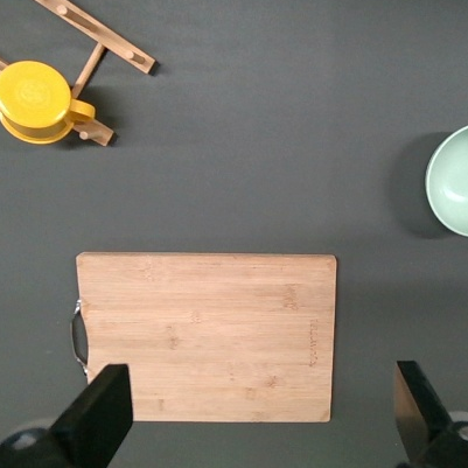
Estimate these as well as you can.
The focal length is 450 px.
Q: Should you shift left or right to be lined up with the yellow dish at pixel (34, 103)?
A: left
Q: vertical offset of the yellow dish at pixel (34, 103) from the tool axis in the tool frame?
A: 15.3 cm up
